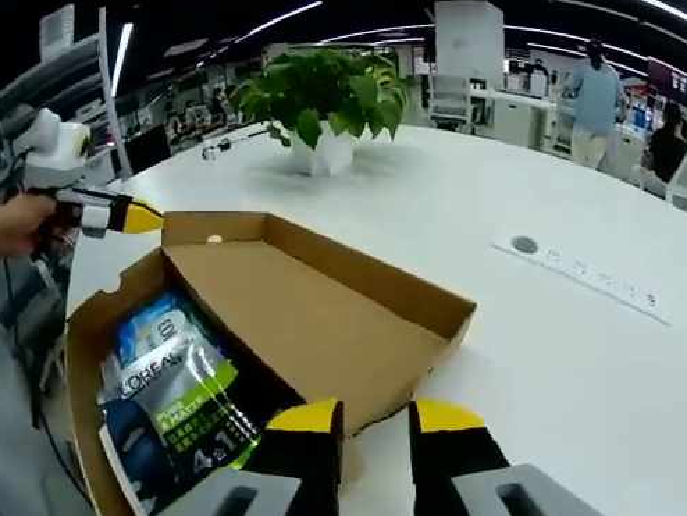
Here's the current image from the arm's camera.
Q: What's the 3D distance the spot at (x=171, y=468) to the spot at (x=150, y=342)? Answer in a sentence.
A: The vector from the spot at (x=171, y=468) to the spot at (x=150, y=342) has a length of 0.157 meters.
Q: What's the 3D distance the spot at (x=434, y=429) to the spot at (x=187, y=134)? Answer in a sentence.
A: The vector from the spot at (x=434, y=429) to the spot at (x=187, y=134) has a length of 6.601 meters.
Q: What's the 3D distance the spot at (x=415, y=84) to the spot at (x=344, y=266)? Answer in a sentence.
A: The vector from the spot at (x=415, y=84) to the spot at (x=344, y=266) has a length of 5.803 meters.
